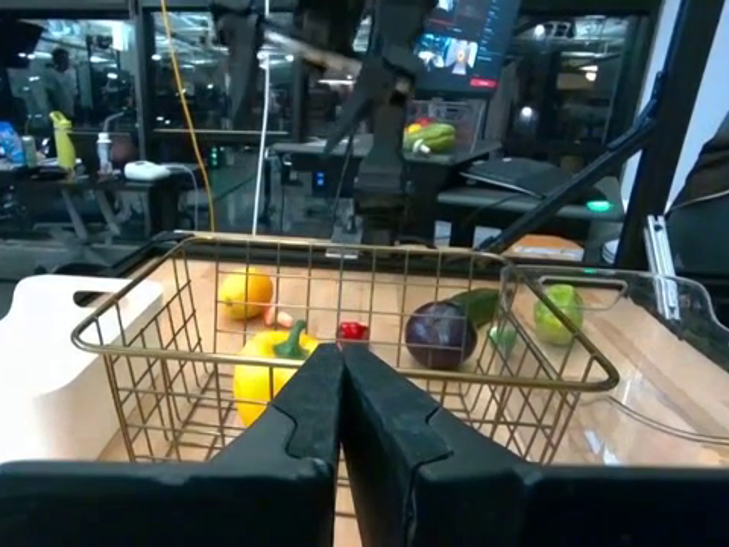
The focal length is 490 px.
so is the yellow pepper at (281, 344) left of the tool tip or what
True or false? true
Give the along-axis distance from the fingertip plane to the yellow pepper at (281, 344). About 8.6 in, forward only.
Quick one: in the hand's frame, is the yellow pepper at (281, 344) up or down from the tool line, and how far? Move 4.3 in down.
